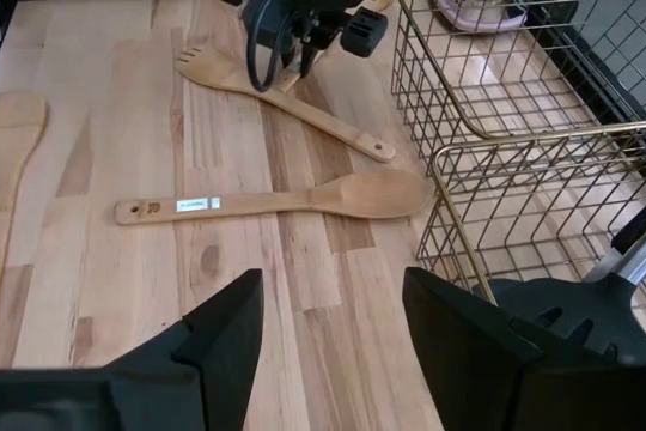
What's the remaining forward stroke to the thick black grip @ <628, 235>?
Approx. 7.7 inches.
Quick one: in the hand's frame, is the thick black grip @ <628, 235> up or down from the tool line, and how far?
It's 2.8 inches down.
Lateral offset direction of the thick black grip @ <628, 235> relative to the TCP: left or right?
My answer: right.
